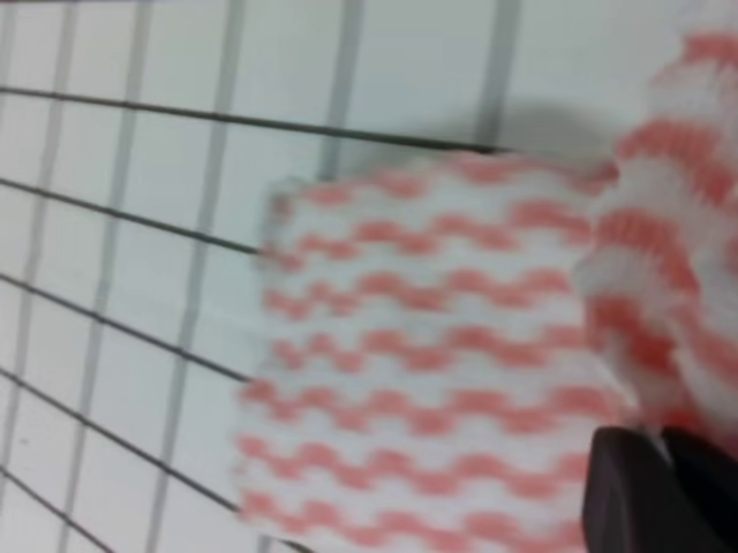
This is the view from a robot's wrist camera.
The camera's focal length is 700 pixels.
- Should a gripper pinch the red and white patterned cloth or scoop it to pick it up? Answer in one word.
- Pinch
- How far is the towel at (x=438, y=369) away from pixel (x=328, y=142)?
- 7.5 centimeters
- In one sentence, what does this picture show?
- A blurry close-up shows red and white wavy-striped fabric against a white surface crossed by dark and grey lines, with a dark gripper part at the lower right.
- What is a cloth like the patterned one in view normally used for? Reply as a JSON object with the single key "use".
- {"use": "wiping or drying things"}
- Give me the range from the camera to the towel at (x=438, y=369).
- 16.4 centimeters
